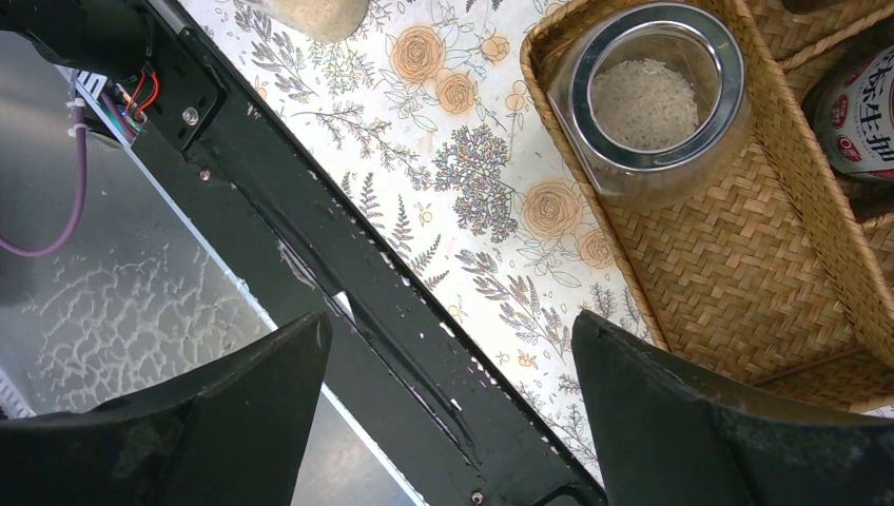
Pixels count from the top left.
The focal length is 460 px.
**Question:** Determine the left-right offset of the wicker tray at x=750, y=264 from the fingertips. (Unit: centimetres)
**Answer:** 18.6 to the right

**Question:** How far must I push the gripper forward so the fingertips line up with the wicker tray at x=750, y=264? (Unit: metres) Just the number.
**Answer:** 0.095

